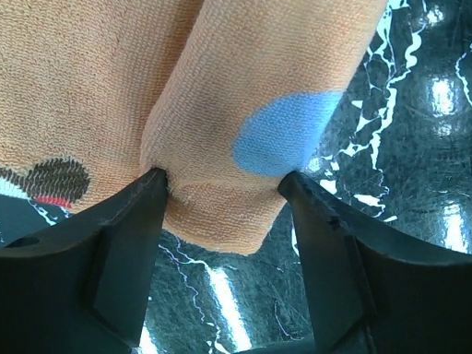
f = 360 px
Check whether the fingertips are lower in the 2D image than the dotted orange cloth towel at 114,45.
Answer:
yes
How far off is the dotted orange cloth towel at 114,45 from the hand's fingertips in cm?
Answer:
7.0 centimetres
